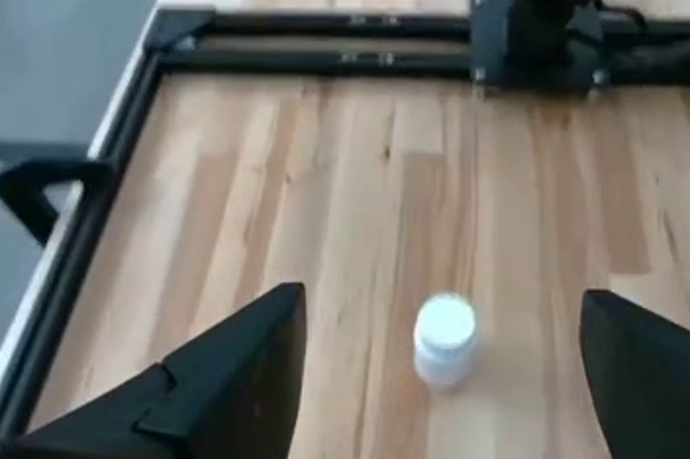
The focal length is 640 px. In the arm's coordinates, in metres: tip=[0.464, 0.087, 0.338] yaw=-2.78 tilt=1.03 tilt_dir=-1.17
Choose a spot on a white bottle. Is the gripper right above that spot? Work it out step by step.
White bottle: pixel (447, 340)
Going straight down, the gripper lands: below the picture
Gap right in the picture: about 0.004 m
Gap up in the picture: about 0.127 m
Picture right, in the arm's axes = (cos(yaw), sin(yaw)) = (cos(-2.78), sin(-2.78)) = (-0.935, -0.354)
Picture up, in the arm's axes = (-sin(yaw), cos(yaw)) = (0.354, -0.935)
Move = gap right * picture right + gap up * picture up = 0.004 * (-0.935, -0.354) + 0.127 * (0.354, -0.935) = (0.041, -0.120) m
New position = tip + move = (0.464, 0.087) + (0.041, -0.120) = (0.505, -0.033) m
Length of the move = sqrt(0.041^2 + (-0.120)^2) = 0.127 m
Lined up (within 0.02 m)? 0.127 >= 0.02, so no
